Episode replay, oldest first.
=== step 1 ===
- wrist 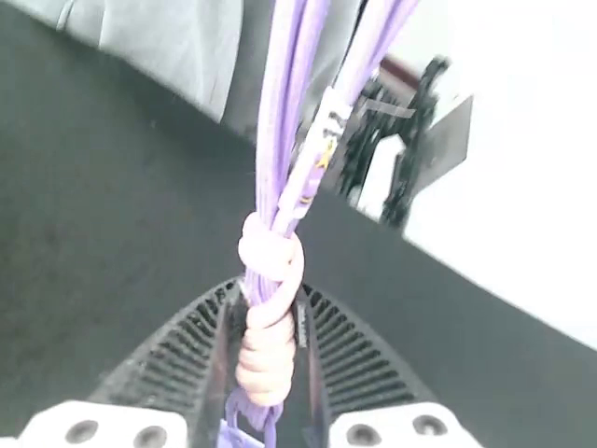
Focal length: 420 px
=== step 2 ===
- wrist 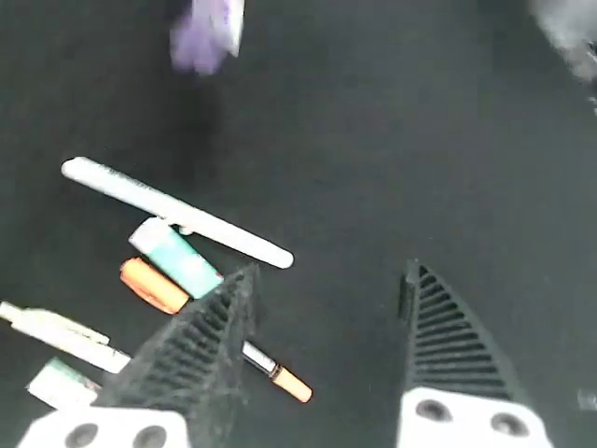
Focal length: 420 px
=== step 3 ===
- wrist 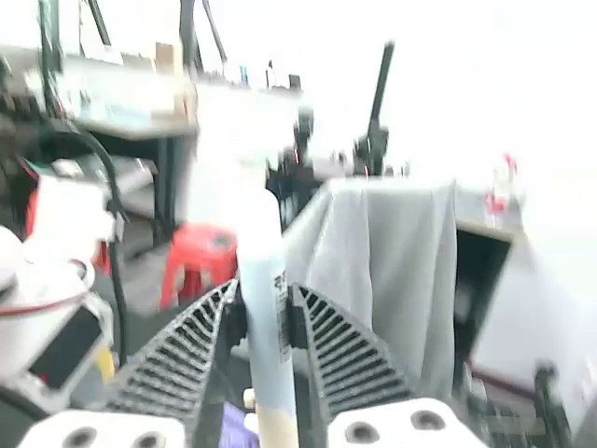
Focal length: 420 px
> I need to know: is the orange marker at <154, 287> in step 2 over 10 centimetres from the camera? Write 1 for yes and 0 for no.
1
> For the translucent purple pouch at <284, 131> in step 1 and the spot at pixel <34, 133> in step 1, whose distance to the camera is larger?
The spot at pixel <34, 133> in step 1
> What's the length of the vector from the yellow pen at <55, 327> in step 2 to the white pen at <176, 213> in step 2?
9.2 centimetres
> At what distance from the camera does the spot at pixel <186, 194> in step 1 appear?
37.6 centimetres
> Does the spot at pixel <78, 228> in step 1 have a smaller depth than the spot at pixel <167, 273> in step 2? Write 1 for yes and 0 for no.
0
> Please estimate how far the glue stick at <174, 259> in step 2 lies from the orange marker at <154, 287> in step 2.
2.0 centimetres
